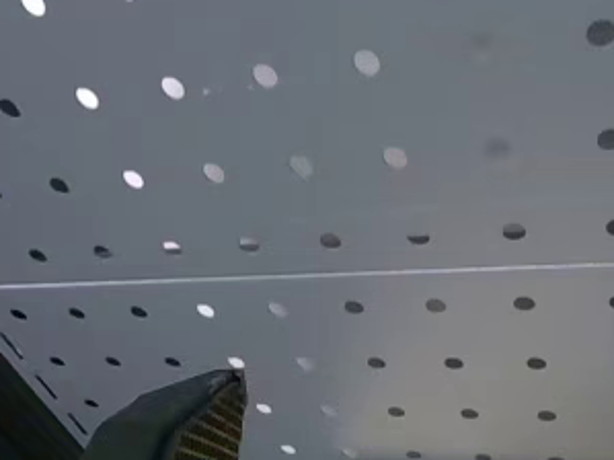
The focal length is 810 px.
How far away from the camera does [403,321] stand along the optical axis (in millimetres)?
238

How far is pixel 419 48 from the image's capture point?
6.96 inches

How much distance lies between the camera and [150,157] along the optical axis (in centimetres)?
22.5

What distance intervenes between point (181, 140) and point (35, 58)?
0.130ft

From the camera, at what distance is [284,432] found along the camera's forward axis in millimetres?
296

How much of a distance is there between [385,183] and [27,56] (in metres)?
0.093

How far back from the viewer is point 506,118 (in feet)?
0.593

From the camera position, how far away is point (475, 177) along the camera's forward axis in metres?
0.194

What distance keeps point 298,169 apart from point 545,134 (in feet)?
0.209

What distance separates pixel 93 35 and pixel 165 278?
83mm

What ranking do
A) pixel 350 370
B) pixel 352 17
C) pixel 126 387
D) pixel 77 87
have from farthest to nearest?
1. pixel 126 387
2. pixel 350 370
3. pixel 77 87
4. pixel 352 17

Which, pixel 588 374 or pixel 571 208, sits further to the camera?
pixel 588 374

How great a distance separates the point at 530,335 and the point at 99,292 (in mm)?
141

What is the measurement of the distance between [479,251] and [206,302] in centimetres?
9.5

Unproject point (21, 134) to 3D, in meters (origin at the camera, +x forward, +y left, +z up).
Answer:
(0.234, 0.077, 0.025)

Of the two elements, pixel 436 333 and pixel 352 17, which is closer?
pixel 352 17

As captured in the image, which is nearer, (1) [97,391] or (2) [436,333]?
(2) [436,333]

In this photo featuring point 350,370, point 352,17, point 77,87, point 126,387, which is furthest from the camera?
point 126,387

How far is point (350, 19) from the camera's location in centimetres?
17.8

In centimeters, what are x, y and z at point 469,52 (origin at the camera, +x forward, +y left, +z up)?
(17.4, -3.5, 3.8)

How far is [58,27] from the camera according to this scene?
0.671 ft

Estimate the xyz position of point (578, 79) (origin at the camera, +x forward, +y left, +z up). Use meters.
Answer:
(0.169, -0.057, 0.032)

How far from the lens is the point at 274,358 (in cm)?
27.1
